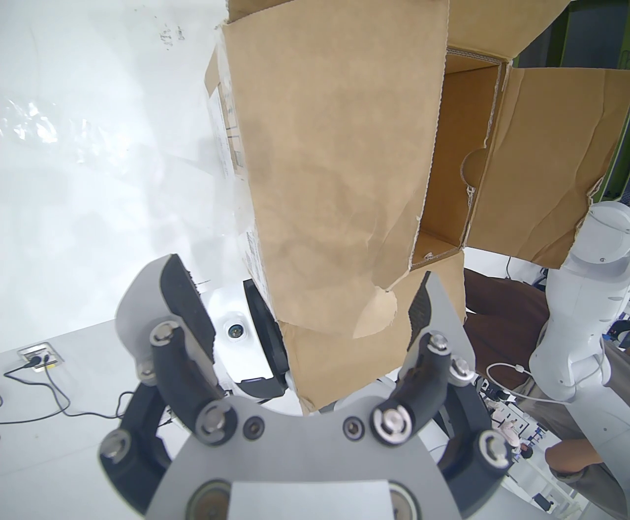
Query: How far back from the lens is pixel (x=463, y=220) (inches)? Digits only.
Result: 13.0
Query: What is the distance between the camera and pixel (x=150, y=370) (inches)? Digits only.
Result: 3.0
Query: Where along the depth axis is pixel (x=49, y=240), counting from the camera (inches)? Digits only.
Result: 9.9
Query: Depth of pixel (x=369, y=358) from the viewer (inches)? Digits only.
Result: 11.3
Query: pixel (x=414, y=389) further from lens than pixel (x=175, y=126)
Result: No.
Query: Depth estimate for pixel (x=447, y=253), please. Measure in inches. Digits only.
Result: 12.9
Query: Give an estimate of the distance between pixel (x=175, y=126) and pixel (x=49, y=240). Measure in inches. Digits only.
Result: 7.7
